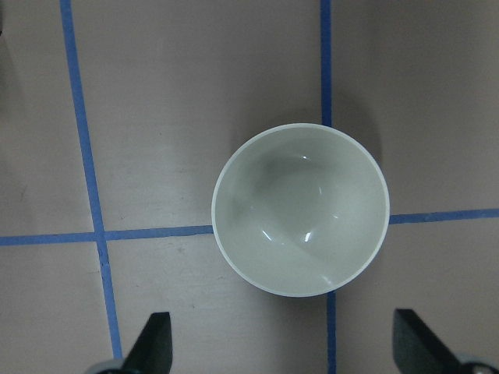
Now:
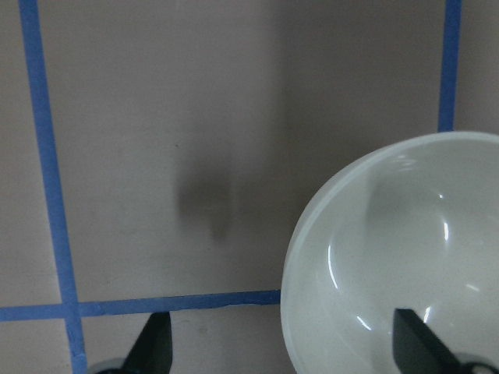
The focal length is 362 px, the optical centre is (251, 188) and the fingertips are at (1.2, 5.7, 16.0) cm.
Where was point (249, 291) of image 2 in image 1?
[208, 225]
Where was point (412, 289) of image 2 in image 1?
[300, 219]
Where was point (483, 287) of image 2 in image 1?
[341, 215]
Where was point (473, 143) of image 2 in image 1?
[312, 127]
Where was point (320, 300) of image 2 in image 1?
[242, 228]
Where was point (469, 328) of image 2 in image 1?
[331, 239]
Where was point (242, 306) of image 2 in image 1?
[205, 234]
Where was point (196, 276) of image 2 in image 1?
[175, 215]
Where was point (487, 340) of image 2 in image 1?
[339, 245]
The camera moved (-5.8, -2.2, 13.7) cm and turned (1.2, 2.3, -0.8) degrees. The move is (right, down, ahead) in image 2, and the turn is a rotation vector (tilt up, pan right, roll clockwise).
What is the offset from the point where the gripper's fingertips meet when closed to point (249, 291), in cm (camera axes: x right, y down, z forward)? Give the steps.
Same point in image 1: (208, 225)
Lens distortion: small
Corrected for the turn = (208, 225) rotated by (-1.2, -2.3, 0.8) degrees = (192, 232)
Disparity in y = 232 - 291 = -59 px
Pixels from centre = 232 - 188 = 44 px
Depth = (focal length * move down - pixels from centre * move ahead) / disparity = (362 * (-2.2) - 44 * 13.7) / (-59) = (-796.4 - 602.8) / (-59) = -1399.2 / (-59) = 23.7 cm
Right of the camera = (x - centre x) * depth / focal length = (249 - 251) * 23.7 / 362 = -0.1 cm
Down from the camera = (y - centre y) * depth / focal length = (291 - 188) * 23.7 / 362 = 6.7 cm
Offset = (right, down, depth) - fingertips = (-0.1, 6.7, 23.7) - (1.2, 5.7, 16.0) = (-1.3, 1.0, 7.7) cm
Would the fingertips close on that exact spot? no
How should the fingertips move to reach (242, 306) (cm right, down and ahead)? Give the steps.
Same point in image 1: (205, 234)
Lens distortion: small
Corrected for the turn = (205, 234) rotated by (-1.2, -2.3, 0.8) degrees = (189, 241)
Disparity in y = 241 - 306 = -65 px
Pixels from centre = 241 - 188 = 53 px
Depth = (focal length * move down - pixels from centre * move ahead) / disparity = (362 * (-2.2) - 53 * 13.7) / (-65) = (-796.4 - 726.1) / (-65) = -1522.5 / (-65) = 23.4 cm
Right of the camera = (x - centre x) * depth / focal length = (242 - 251) * 23.4 / 362 = -0.6 cm
Down from the camera = (y - centre y) * depth / focal length = (306 - 188) * 23.4 / 362 = 7.6 cm
Offset = (right, down, depth) - fingertips = (-0.6, 7.6, 23.4) - (1.2, 5.7, 16.0) = (-1.8, 1.9, 7.4) cm
Would the fingertips close on that exact spot? no
